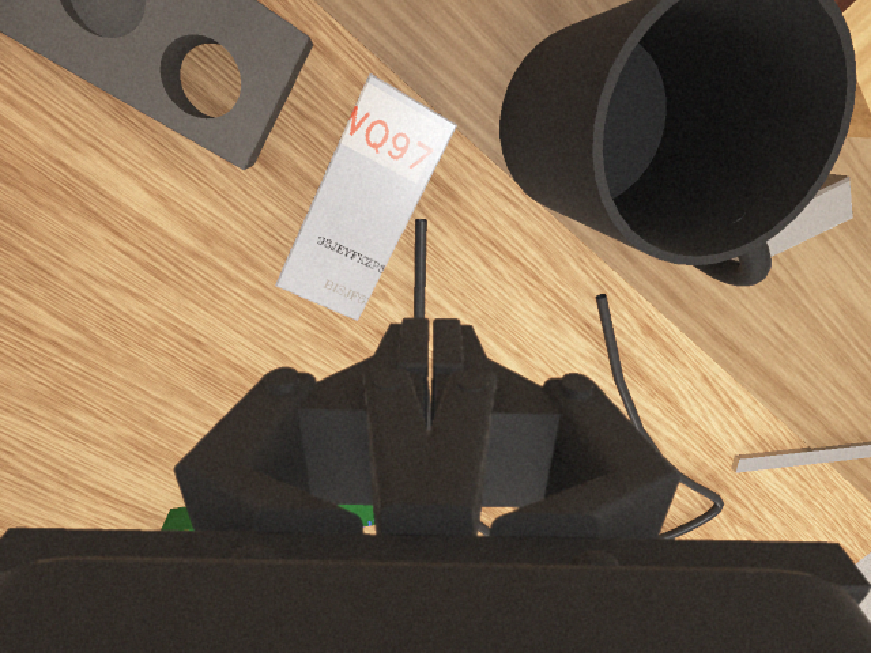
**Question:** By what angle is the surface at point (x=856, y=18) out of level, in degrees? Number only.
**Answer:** 0

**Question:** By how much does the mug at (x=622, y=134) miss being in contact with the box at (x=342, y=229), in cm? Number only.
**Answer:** 2.7

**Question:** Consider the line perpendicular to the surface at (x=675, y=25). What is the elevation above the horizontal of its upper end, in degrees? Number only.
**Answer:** 0

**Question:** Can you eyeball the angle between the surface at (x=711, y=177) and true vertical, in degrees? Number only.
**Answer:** 0

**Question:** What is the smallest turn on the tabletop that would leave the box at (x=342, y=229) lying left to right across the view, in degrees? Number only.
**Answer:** 62

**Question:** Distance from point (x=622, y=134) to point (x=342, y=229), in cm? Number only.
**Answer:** 13.9

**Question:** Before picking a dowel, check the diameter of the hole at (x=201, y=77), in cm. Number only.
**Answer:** 2.8

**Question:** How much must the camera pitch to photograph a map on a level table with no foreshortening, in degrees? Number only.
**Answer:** 24

